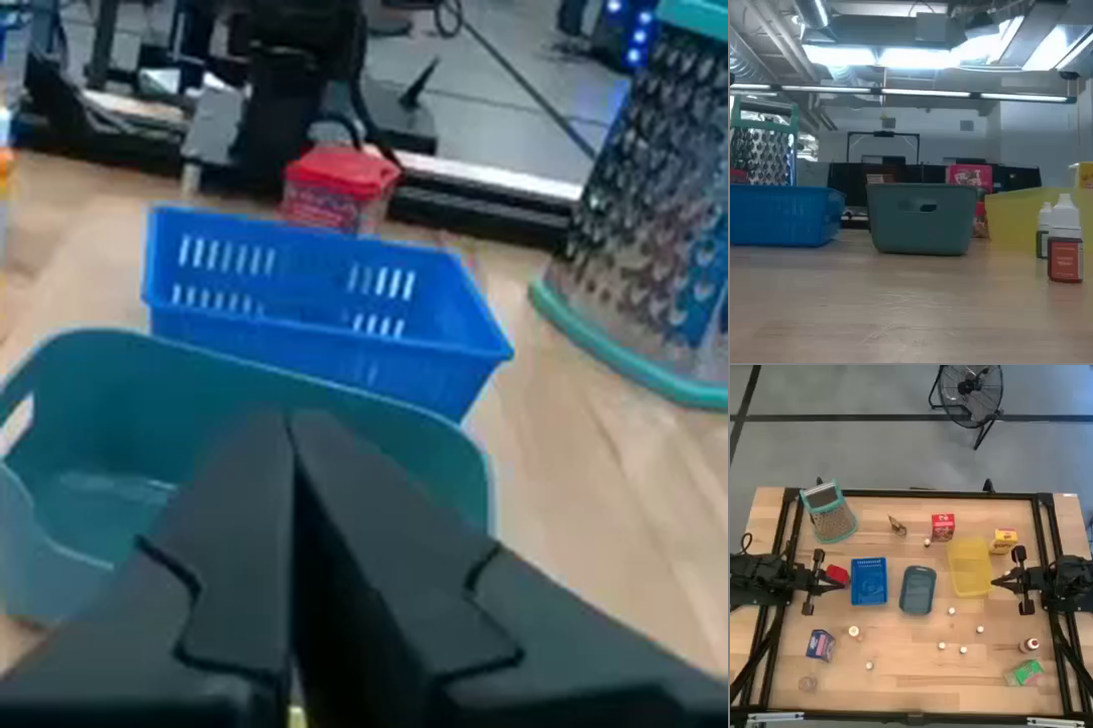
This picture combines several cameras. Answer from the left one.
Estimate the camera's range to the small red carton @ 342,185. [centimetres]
53.5 cm, roughly.
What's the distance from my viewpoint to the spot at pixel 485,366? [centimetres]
It's about 45.6 cm away.
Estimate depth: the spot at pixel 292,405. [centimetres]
Roughly 38.4 cm from the viewpoint.
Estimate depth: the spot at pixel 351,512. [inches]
The camera is 3.3 in from the spot at pixel 351,512.
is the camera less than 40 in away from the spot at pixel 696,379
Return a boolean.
true
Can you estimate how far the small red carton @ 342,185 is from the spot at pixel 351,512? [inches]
Roughly 18.2 in.
